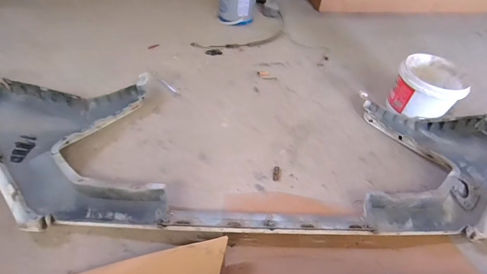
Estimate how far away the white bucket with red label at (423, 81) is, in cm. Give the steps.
Edges: (390, 90), (470, 90)
Real size ≈ 24.1 cm
Size in pixels = 470 − 390 = 80 px
Focal length ≈ 290 px
Depth = focal length × real size / size in pixels = 290 × 24.1 / 80 = 87.4 cm
